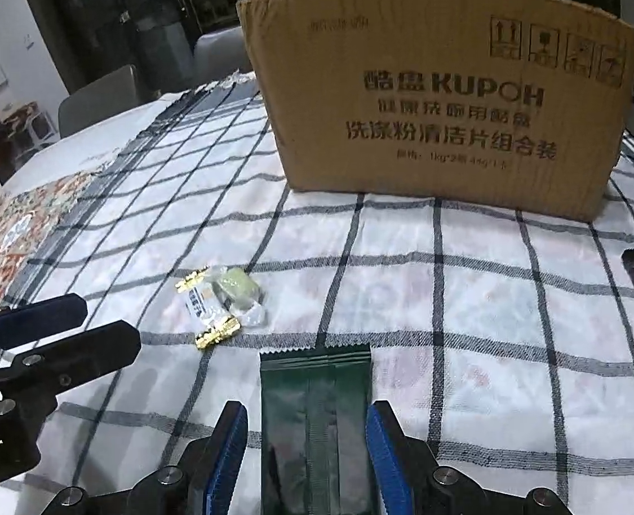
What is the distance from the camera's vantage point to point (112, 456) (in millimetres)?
138

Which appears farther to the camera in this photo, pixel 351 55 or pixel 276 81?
pixel 276 81

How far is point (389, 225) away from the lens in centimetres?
22.3

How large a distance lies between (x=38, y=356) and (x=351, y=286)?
0.155m

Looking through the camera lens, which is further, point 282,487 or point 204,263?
point 204,263

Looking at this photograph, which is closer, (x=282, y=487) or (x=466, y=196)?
(x=282, y=487)

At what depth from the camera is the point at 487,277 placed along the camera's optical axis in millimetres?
180

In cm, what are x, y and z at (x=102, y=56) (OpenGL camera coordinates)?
(-112.8, 116.9, -140.2)

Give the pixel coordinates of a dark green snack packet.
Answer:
(318, 447)

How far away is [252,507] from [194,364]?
0.084 meters

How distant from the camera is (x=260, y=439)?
13.8cm

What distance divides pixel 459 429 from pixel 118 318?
220 mm

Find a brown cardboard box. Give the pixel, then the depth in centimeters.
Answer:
[442,97], 17.5 centimeters

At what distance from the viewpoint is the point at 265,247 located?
228 millimetres

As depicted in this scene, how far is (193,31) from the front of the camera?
4.264ft

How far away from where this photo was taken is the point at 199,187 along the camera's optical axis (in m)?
0.307

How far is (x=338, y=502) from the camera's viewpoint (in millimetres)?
107

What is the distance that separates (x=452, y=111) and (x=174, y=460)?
0.238 metres

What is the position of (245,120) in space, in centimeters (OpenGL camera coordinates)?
(-8.8, 17.8, -41.4)

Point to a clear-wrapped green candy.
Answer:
(237, 289)
